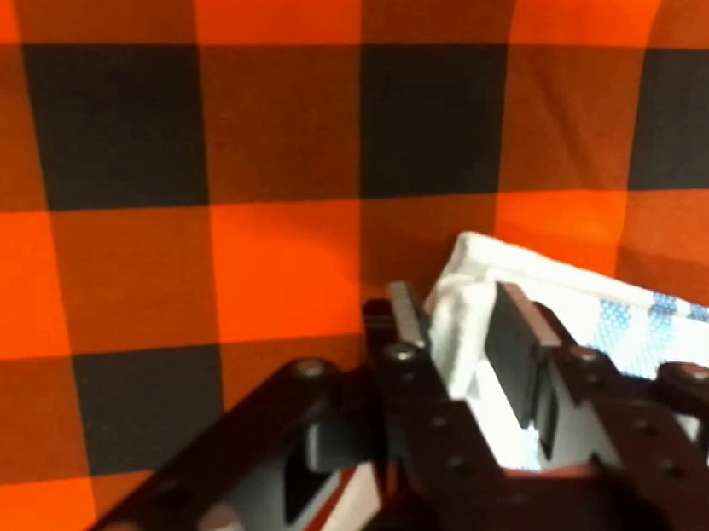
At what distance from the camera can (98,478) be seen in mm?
181

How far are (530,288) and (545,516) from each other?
0.10 meters

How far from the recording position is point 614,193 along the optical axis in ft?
0.60

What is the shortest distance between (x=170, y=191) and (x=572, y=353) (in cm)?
10.3

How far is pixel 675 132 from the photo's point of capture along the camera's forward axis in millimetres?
182

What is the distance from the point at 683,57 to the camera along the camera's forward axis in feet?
0.57

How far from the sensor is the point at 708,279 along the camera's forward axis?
0.20 meters

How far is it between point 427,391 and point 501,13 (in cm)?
10.2

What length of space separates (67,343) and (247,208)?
60mm

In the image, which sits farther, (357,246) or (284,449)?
(357,246)

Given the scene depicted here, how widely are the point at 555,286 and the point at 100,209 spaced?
0.413ft

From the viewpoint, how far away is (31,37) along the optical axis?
5.50 inches

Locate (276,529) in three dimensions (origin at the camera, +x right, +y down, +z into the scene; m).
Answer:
(-0.013, 0.043, 0.102)

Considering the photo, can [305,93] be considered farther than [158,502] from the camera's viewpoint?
Yes

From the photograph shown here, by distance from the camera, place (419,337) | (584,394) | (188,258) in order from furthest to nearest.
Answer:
1. (188,258)
2. (419,337)
3. (584,394)

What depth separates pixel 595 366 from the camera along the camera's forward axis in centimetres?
12.8

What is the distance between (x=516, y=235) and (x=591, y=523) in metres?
0.10

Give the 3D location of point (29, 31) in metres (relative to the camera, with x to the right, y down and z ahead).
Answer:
(-0.074, -0.053, 0.139)

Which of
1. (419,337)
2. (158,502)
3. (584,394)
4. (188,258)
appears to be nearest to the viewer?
(158,502)

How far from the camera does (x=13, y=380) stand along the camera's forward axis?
0.544 feet

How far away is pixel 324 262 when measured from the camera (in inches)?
6.80

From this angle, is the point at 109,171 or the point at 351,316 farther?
the point at 351,316

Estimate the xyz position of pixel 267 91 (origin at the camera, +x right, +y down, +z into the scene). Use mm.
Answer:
(-22, -43, 155)
